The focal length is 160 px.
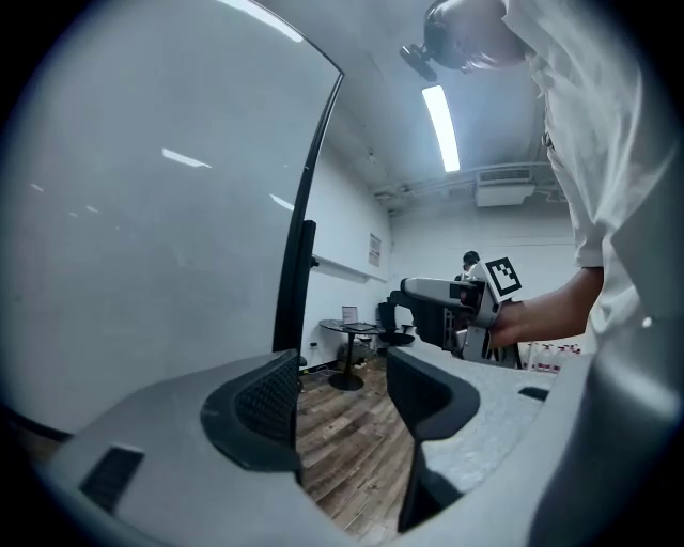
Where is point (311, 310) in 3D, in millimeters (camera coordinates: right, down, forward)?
(-417, 464, 1986)

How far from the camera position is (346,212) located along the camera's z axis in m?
2.41

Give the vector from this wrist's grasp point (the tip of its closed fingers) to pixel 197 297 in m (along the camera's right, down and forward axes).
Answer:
(-0.206, -0.021, 0.062)

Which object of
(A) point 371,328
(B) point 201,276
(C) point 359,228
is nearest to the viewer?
(B) point 201,276

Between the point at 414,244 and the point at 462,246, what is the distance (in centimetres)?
101.0

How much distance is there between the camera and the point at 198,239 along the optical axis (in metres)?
0.17

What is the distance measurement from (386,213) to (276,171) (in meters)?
3.68

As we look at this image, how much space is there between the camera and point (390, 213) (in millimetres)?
3755

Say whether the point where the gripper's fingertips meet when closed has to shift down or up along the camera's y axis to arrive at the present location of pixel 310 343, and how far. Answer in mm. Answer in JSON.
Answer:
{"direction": "down", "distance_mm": 856}

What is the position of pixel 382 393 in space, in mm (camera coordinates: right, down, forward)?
(449, 1447, 1660)

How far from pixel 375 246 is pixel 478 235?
6.774 feet

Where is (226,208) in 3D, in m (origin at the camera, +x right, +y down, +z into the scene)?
(-0.175, -0.096, 0.198)

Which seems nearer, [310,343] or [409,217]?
[310,343]

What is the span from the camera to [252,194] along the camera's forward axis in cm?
22.9

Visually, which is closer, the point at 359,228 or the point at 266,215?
the point at 266,215

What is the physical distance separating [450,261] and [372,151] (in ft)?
8.02

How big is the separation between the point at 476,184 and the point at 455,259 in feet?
4.79

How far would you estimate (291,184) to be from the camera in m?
0.29

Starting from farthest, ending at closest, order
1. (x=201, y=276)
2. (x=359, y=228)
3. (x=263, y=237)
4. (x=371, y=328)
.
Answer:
1. (x=359, y=228)
2. (x=371, y=328)
3. (x=263, y=237)
4. (x=201, y=276)

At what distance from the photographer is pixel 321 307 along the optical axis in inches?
83.25

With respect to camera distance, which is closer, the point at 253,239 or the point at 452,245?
the point at 253,239

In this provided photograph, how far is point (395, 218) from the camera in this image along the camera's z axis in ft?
12.35

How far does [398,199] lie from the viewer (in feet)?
10.45

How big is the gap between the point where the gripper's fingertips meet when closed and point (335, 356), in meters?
2.57

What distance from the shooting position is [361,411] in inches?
51.31

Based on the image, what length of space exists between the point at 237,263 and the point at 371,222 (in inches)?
119.41

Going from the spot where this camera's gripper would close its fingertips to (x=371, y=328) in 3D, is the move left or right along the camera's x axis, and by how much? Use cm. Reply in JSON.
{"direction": "right", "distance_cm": 32.1}
